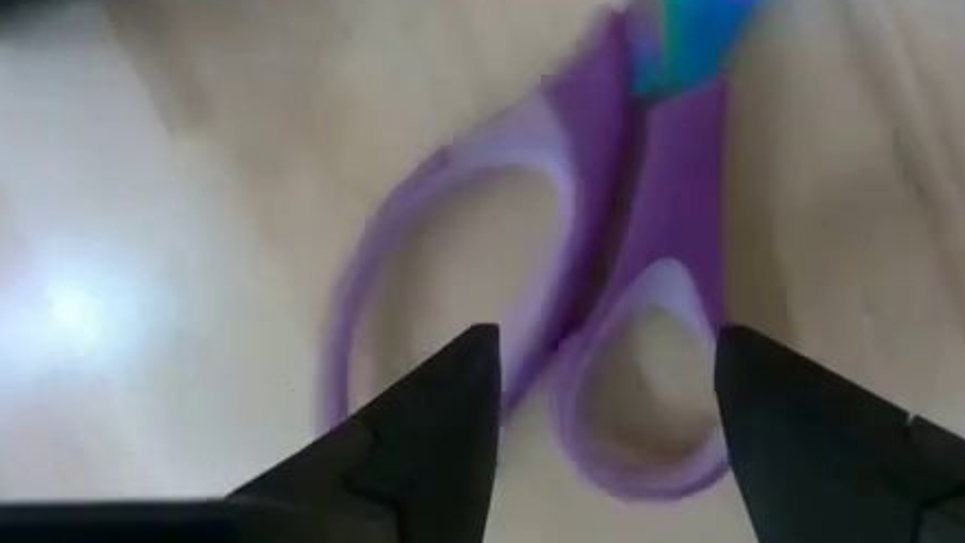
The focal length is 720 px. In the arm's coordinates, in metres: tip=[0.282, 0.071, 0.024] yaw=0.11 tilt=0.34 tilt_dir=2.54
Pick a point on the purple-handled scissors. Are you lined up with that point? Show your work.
Purple-handled scissors: at (585, 289)
Spot straight below the gripper: (632, 323)
Gap right in the picture ≈ -0.008 m
Gap up in the picture ≈ 0.006 m
Picture right, in the arm's axes = (cos(yaw), sin(yaw)) = (cos(0.11), sin(0.11)) = (0.994, 0.110)
Picture up, in the arm's axes = (-sin(yaw), cos(yaw)) = (-0.110, 0.994)
Move = gap right · picture right + gap up · picture up = -0.008 · (0.994, 0.110) + 0.006 · (-0.110, 0.994) = (-0.009, 0.005) m
Goal = tip + move = (0.282, 0.071) + (-0.009, 0.005) = (0.273, 0.076) m
Distance to move = √((-0.009)² + 0.005²) = 0.010 m
Lined up (within 0.02 m)? 0.010 < 0.02, so yes
